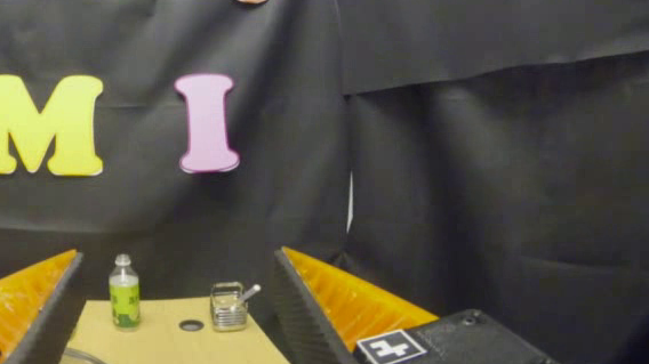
### From the camera's point of view, which is nearer: the small metal holder seen at 227,306 or the point at 445,57? Tell me briefly.
That's the small metal holder seen at 227,306.

### What's the distance to the point at 24,170 from the camera position, in centimetres? Tell me briefly.
Estimated at 72.7 centimetres.

### How far away from the viewer does the point at 138,81 sit, in centimetres? Tell me briefly.
It's roughly 86.9 centimetres from the lens.

### Please tell me the depth of the point at 427,82 as seen from the camera. In centimetres, please. Tell me briefly.
Looks like 92.6 centimetres.

### What's the z-distance of the point at 326,225 from the camera, in centimetres? Tell me briefly.
I'd estimate 119.5 centimetres.

### I'm wondering how far the point at 267,179 is from the small metal holder seen at 227,306. In centimetres, please. Tell me briefly.
Around 47.7 centimetres, point to point.

